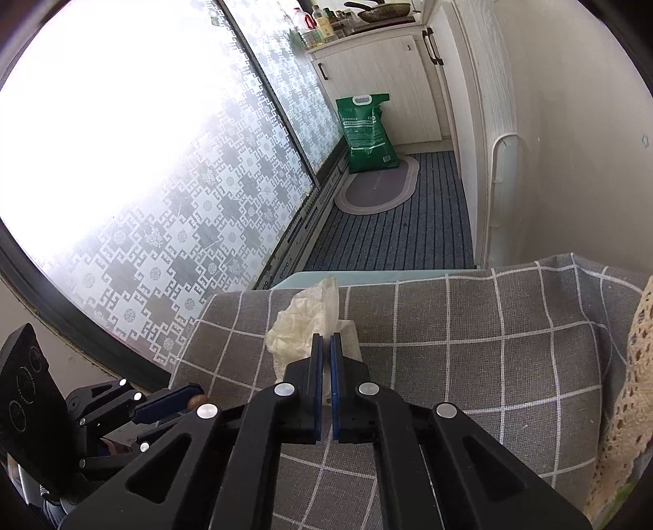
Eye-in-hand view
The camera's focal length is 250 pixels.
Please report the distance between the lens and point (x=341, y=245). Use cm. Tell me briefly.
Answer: Along the camera's viewing axis, point (x=341, y=245) is 93.3 centimeters out.
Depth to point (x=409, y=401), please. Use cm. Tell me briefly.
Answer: The range from the camera to point (x=409, y=401) is 12.2 centimeters.
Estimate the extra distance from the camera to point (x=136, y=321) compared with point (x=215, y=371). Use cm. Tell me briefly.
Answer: Depth-wise, point (x=136, y=321) exceeds point (x=215, y=371) by 23.9 centimeters.
